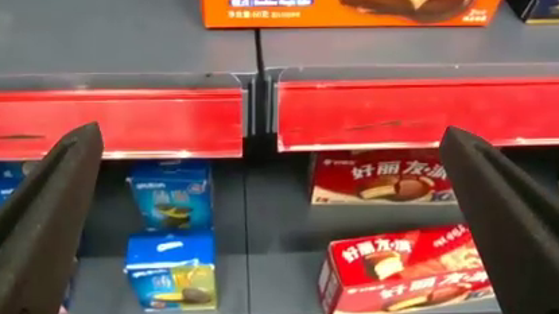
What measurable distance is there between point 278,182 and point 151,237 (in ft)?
0.831

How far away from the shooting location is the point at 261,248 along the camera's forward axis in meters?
0.622

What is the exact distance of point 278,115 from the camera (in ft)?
0.805

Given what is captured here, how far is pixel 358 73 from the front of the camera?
0.249 m

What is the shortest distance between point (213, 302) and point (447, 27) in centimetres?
42.2

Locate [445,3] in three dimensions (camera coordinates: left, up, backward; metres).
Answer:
(-0.095, 0.089, -0.262)

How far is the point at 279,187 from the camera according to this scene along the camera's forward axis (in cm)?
67.9

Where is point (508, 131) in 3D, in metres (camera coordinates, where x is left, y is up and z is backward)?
(-0.131, 0.015, -0.265)

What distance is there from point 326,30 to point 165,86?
103 mm

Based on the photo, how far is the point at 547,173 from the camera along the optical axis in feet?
2.332

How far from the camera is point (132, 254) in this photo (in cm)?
46.7

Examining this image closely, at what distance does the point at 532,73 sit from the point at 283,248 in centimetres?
42.9

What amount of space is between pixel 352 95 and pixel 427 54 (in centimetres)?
5.2

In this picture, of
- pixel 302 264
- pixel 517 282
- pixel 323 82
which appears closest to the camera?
pixel 517 282

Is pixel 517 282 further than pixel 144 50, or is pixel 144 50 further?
pixel 144 50

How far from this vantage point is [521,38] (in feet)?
0.889

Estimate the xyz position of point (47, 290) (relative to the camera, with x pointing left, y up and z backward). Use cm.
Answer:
(4.6, -2.7, -8.4)

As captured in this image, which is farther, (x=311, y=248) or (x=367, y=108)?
(x=311, y=248)

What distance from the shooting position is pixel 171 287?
1.657 feet

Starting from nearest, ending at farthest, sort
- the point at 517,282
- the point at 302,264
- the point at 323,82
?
the point at 517,282
the point at 323,82
the point at 302,264

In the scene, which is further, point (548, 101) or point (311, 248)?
point (311, 248)

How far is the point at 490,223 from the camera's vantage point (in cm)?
10.3

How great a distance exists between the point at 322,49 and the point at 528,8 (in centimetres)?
12.9
